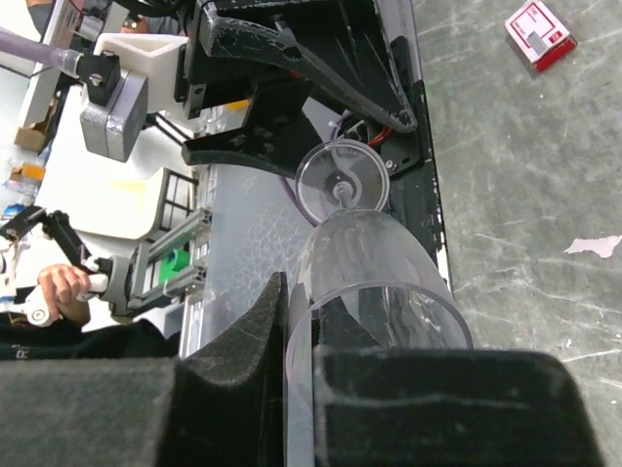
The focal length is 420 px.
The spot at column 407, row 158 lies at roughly 48 cm from the camera.
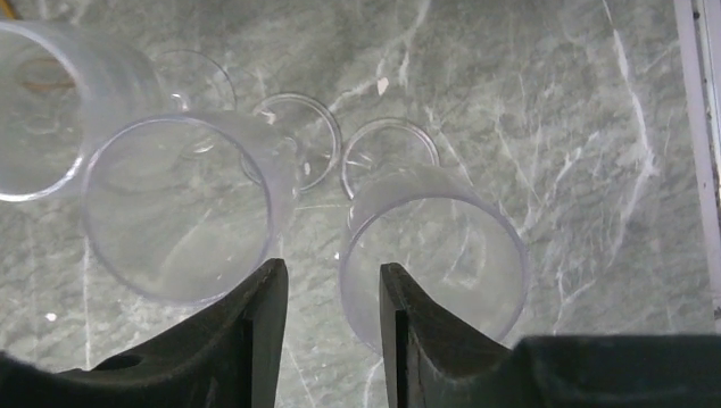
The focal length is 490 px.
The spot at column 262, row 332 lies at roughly 11 cm from the camera.
